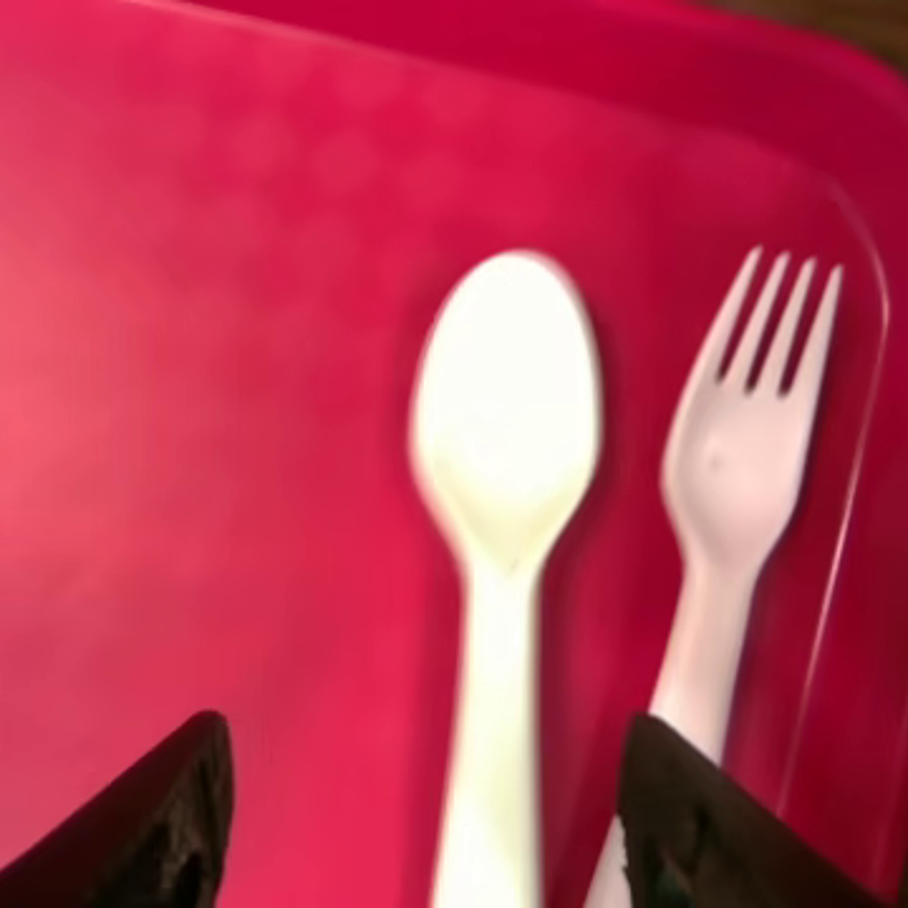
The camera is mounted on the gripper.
Camera stays still; the white fork at 735,480 moves. Right or left to be horizontally centred?
1: right
2: left
2: left
If the white spoon at 505,480 stays put, which way does the white fork at 735,480 go to reach it, right or left?
1: left
2: right
1: left
Looking at this image, if the gripper moves 1 inch forward, will the fingertips stop short of the white spoon at 505,480?
1: Yes
2: No
1: Yes
If the gripper moves 1 inch straight forward, do its fingertips overshoot the position level with the white fork at 735,480?
1: Yes
2: No
2: No
